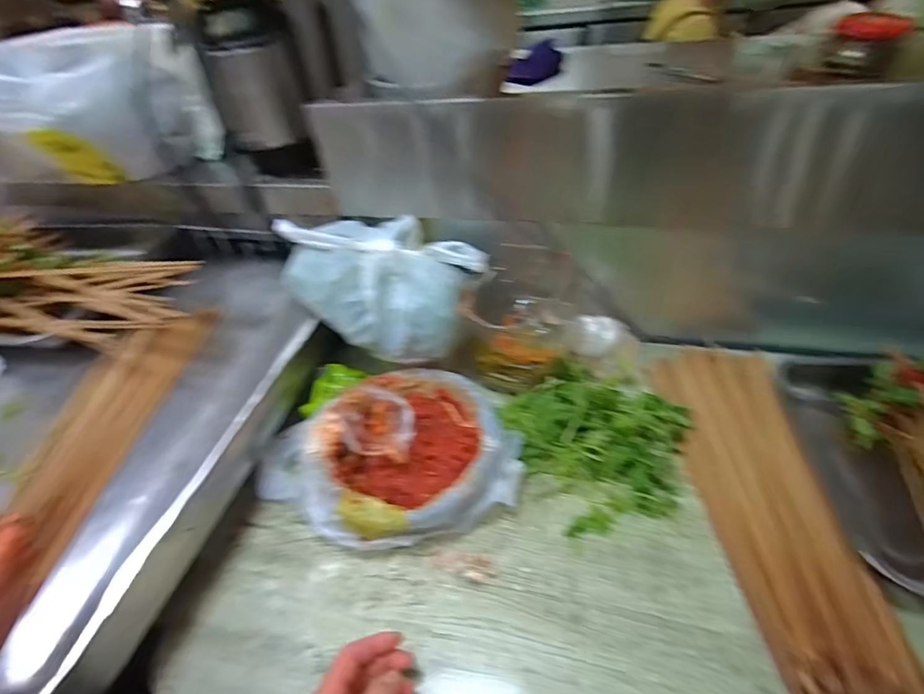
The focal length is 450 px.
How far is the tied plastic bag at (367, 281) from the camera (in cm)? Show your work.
Edge pixels: (271, 225), (466, 323)
Real size ≈ 29.3 cm
Size in pixels = sqrt((466 - 271)^2 + (323 - 225)^2) = 218 px
Distance from the camera = focal length * real size / size in pixels = 450 * 29.3 / 218 = 60.5 cm
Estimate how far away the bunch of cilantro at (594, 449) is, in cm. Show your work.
Edge pixels: (503, 422), (689, 422)
Real size ≈ 22.9 cm
Size in pixels = 689 - 503 = 186 px
Distance from the camera = focal length * real size / size in pixels = 450 * 22.9 / 186 = 55.4 cm
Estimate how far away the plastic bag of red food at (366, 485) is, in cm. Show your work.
Edge pixels: (257, 492), (515, 435)
Real size ≈ 31.6 cm
Size in pixels = sqrt((515 - 257)^2 + (492 - 435)^2) = 264 px
Distance from the camera = focal length * real size / size in pixels = 450 * 31.6 / 264 = 53.9 cm
